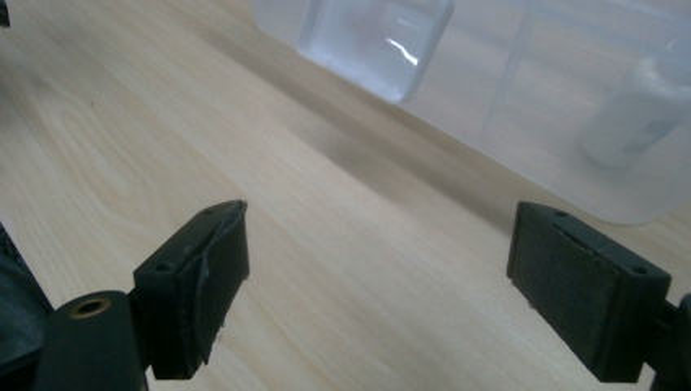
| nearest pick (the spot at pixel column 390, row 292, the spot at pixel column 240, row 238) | the spot at pixel column 240, row 238 |
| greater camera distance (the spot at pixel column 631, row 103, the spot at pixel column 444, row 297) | the spot at pixel column 631, row 103 |
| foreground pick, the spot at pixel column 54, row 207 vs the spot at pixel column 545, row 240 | the spot at pixel column 545, row 240 |
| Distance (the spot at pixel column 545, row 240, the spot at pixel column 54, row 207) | 26.5 centimeters |
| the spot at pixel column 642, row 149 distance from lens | 19.4 centimeters |
